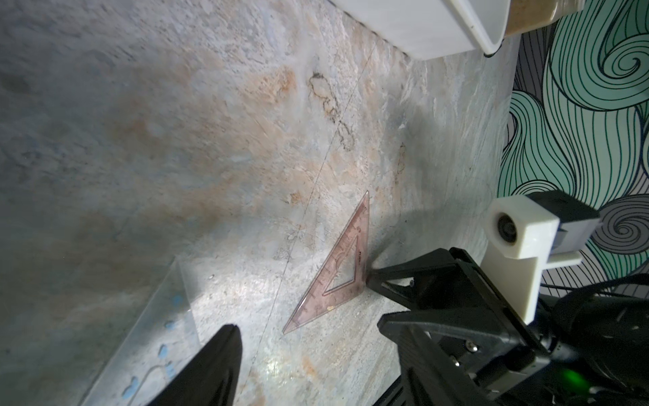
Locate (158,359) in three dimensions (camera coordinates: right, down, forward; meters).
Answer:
(-0.073, 0.064, 0.102)

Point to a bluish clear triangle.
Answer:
(158, 316)

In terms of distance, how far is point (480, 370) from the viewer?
0.178 meters

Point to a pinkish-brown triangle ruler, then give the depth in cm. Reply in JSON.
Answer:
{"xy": [345, 246], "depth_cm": 18.4}

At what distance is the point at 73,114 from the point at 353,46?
0.513 feet

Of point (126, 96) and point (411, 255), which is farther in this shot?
point (411, 255)

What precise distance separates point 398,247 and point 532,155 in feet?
1.957

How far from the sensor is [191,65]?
9.6cm

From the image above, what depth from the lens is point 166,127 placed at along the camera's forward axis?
93 millimetres

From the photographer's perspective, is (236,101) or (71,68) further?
(236,101)

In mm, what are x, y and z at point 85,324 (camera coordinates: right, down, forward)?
(-87, 41, 84)

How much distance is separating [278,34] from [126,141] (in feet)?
0.289

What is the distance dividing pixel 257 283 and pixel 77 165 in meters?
0.090

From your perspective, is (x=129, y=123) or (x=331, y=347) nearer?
(x=129, y=123)

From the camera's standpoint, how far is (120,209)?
8.6 cm

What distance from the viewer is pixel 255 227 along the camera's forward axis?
0.126 m

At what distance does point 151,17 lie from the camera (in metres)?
0.085

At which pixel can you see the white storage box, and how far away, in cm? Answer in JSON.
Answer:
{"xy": [421, 27], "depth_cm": 15.0}

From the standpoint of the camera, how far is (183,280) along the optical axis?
105 millimetres

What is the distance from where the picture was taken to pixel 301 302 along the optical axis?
0.518 ft
